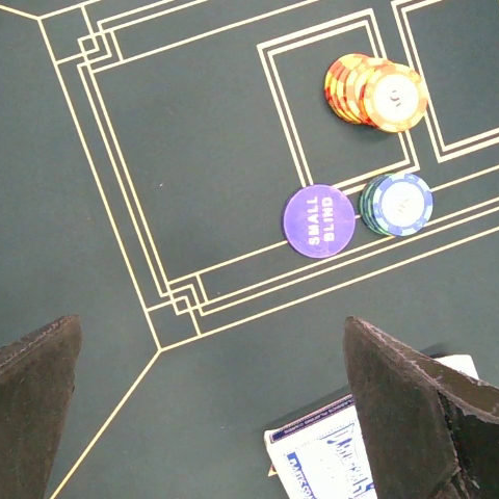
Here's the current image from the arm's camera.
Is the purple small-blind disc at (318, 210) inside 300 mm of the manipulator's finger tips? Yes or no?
Yes
